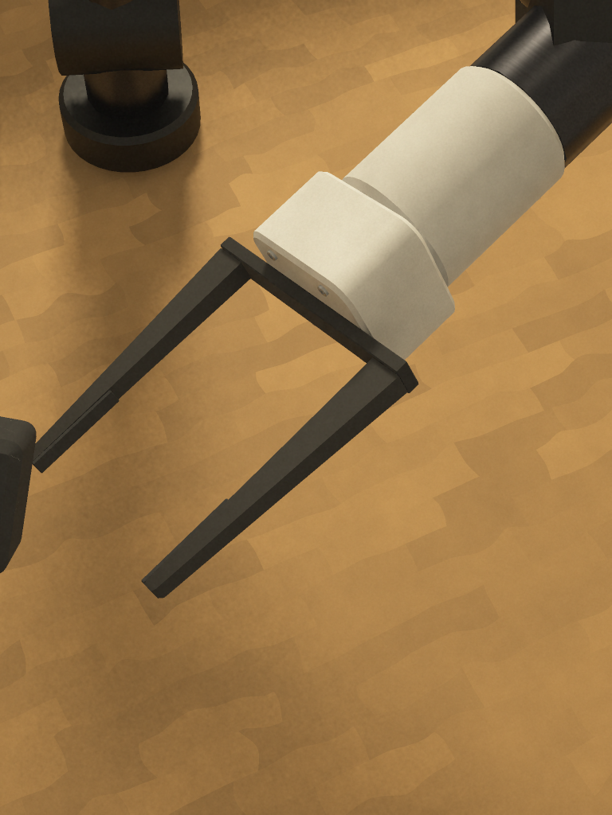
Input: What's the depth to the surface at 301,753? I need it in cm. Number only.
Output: 76.5
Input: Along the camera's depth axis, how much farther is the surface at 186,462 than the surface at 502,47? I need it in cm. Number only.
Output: 29.4
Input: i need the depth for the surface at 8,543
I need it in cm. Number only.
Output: 50.0
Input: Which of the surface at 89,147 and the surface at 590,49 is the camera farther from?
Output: surface at 89,147
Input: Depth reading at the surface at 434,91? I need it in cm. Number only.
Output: 104.0
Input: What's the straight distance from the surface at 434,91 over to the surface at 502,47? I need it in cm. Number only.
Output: 47.7
